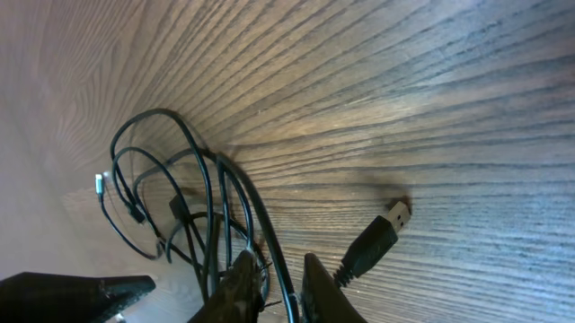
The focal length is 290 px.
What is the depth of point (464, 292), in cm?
14.2
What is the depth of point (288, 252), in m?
0.22
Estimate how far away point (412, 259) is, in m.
0.15
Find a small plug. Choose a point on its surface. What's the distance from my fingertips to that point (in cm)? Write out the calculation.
Where the fingertips would meet: pixel (284, 267), depth ≈ 9.5 cm
Small plug: pixel (375, 240), depth ≈ 13.1 cm
Forward = object depth - fingertip depth = 13.1 - 9.5 = 3.6 cm
Right of the fingertips ≈ 4.1 cm
Down from the fingertips ≈ 0.2 cm
Total distance = √(forward² + right² + down²) = √(3.6² + 4.1² + 0.2²) = 5.5 cm
